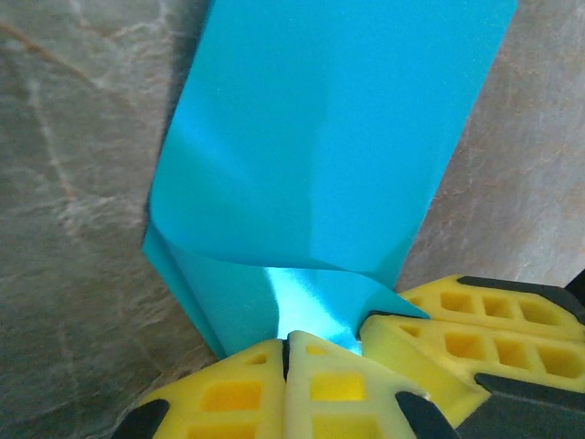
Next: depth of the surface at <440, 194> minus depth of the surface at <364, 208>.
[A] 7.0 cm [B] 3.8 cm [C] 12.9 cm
B

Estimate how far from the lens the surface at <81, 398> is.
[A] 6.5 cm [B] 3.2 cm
A

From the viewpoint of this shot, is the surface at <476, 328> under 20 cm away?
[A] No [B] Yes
B

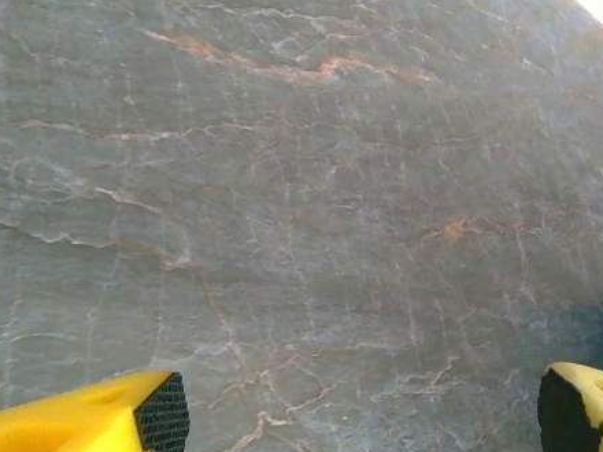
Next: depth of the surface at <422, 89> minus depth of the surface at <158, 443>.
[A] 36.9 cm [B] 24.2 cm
B

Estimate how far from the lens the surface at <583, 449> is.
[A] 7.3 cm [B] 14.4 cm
A

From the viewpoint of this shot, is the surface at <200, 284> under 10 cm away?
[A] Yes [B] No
B

